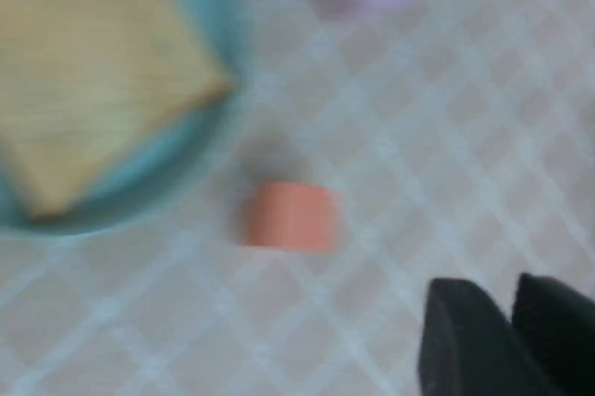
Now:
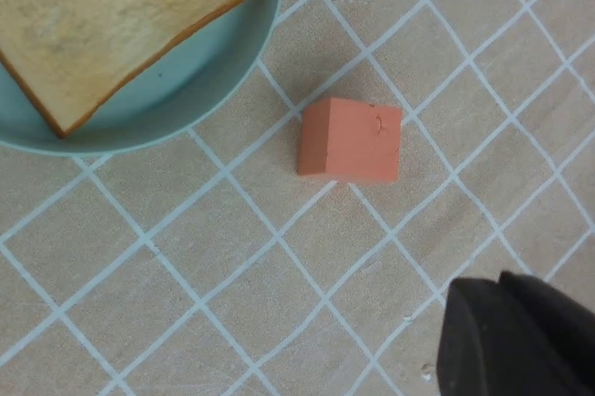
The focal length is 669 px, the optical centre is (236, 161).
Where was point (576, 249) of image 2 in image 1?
hidden
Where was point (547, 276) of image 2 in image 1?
hidden
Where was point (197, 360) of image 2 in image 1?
out of view
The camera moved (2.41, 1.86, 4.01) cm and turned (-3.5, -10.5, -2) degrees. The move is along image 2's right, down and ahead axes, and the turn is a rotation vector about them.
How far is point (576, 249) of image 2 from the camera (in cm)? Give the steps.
Match in image 1: hidden, so can't triangulate
Estimated depth ≈ 37.0 cm
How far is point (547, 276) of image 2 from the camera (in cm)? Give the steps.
Match in image 1: hidden, so can't triangulate
Estimated depth ≈ 36.4 cm
